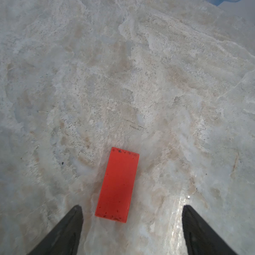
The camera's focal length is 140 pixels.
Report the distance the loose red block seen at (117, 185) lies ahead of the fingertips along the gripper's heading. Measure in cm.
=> 3.7cm
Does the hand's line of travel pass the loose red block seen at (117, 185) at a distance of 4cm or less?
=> yes
